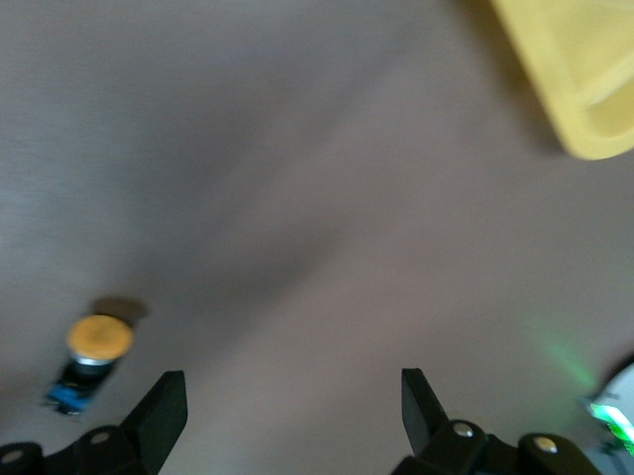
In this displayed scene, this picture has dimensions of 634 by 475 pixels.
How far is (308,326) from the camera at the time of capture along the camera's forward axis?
1.075ft

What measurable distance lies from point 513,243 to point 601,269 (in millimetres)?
112

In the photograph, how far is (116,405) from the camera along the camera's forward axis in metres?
0.35

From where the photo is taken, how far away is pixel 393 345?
36.5 centimetres

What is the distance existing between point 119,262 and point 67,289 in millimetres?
44

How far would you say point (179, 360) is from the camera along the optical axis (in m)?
0.33

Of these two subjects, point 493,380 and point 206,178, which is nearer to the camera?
point 206,178

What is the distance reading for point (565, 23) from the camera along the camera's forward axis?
0.22 meters

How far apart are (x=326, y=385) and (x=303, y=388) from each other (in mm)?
23

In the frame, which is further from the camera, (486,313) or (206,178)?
(486,313)

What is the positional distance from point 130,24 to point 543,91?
21.7 centimetres

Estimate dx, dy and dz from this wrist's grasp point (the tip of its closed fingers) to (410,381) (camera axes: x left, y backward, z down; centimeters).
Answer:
(-4.3, 2.8, -0.9)

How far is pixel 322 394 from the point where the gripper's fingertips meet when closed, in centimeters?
25.1

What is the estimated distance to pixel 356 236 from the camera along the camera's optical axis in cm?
27.9

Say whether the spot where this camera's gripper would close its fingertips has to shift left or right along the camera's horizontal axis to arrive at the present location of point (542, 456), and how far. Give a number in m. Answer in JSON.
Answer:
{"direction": "right", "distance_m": 0.065}

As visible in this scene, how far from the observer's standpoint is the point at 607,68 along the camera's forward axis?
23.6 cm

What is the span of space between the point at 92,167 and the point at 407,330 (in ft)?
0.92

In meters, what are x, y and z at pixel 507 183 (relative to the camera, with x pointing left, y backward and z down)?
(-0.135, -0.274, -0.040)

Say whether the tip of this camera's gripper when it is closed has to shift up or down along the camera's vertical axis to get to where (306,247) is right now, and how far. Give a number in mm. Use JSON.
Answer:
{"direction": "up", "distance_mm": 53}

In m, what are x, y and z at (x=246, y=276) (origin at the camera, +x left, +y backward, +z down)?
(0.054, -0.284, 0.028)

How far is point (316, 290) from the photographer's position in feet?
1.00

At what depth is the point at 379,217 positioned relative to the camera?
0.896ft

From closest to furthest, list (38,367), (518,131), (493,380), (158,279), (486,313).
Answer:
(518,131), (158,279), (38,367), (486,313), (493,380)

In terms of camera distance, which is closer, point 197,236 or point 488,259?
point 197,236

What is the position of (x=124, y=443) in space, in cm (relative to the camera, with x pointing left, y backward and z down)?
(5.3, -10.2, 5.5)

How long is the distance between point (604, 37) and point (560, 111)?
0.05 meters

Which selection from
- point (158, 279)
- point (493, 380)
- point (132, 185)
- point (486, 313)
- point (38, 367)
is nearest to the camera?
point (132, 185)
